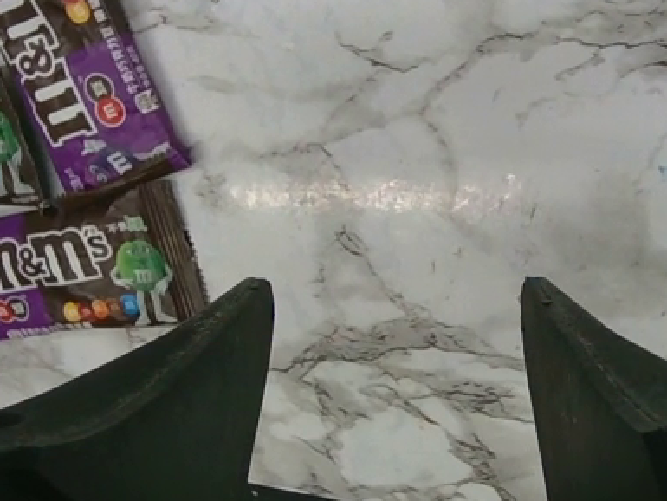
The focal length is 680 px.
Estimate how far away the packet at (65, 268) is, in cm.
30.2
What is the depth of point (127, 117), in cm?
25.7
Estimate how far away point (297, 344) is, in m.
0.281
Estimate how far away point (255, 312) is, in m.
0.133
